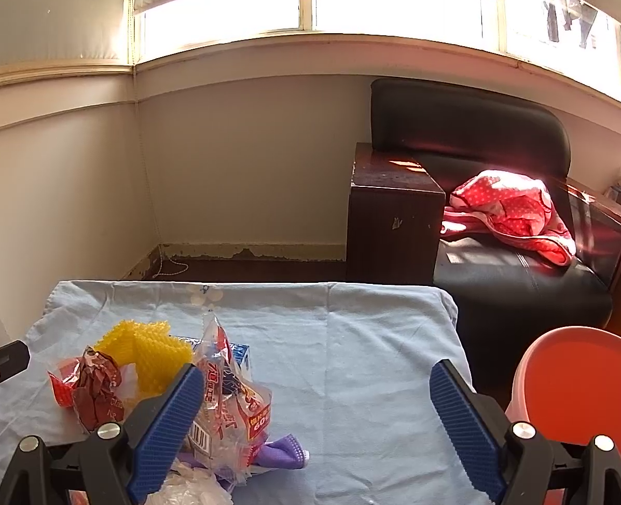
Depth estimate for the spot at pixel (513, 156), please. Give it in millimeters. Tell me briefly.
Answer: Close to 945 mm.
Depth estimate for the spot at pixel (382, 56), please. Give it in millimeters. Tell me briefly.
Answer: Close to 1011 mm.
Depth estimate for the spot at pixel (336, 29), please. Give it in millimeters. Tell me briefly.
Answer: Close to 1040 mm.
